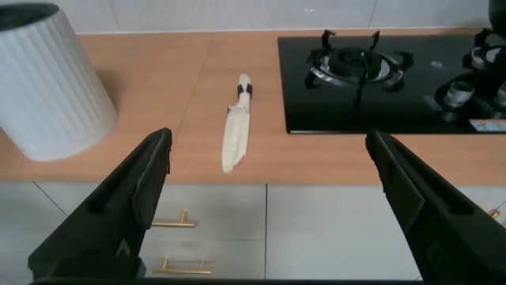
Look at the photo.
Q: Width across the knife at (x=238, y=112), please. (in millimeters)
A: 42 millimeters
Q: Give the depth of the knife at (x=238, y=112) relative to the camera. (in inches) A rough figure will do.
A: 20 inches
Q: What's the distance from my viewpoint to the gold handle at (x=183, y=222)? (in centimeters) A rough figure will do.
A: 52 centimeters
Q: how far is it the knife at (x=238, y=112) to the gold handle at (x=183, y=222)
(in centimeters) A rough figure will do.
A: 25 centimeters
